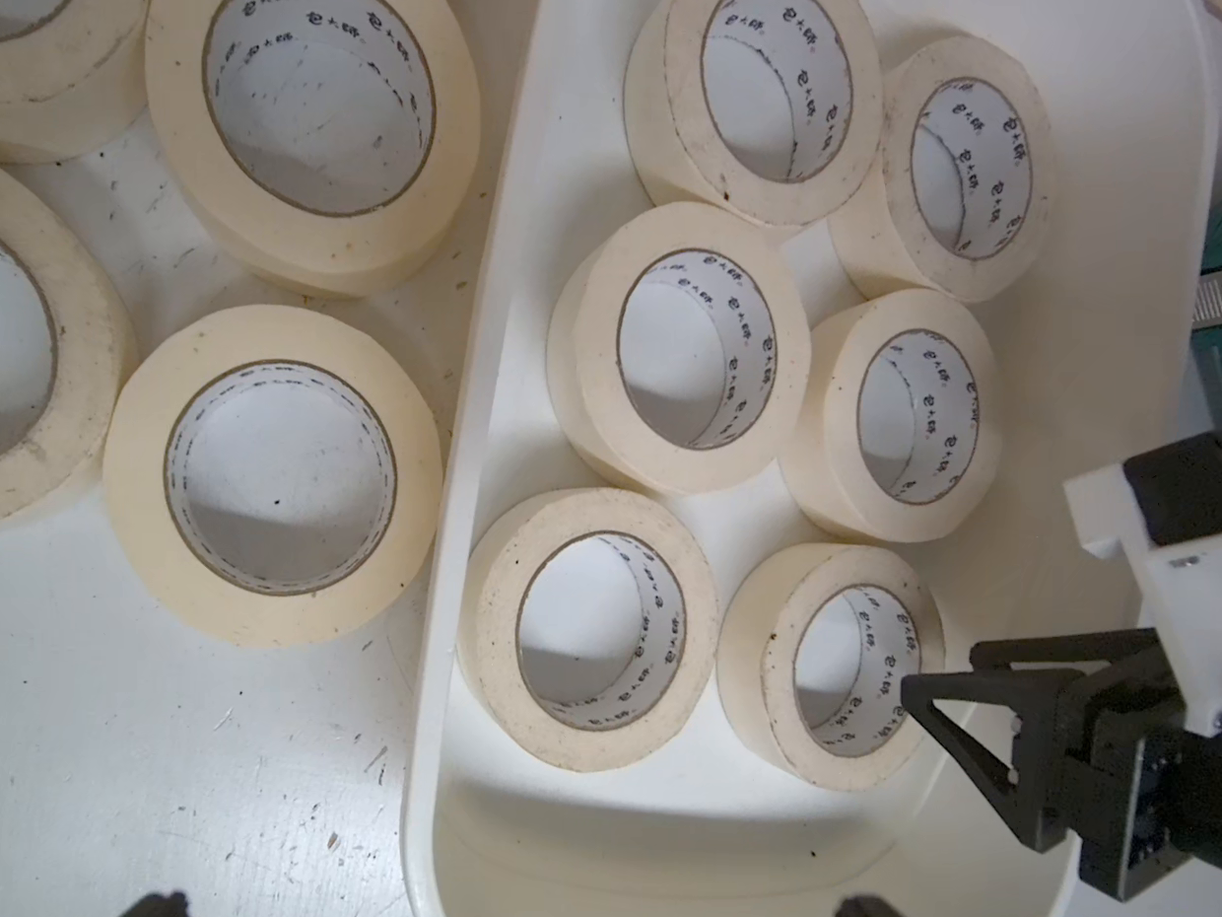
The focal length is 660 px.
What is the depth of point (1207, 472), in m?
0.220
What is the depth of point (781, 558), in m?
0.334
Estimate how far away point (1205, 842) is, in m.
0.228
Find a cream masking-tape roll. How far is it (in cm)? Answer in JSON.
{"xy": [315, 116], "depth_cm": 26.9}
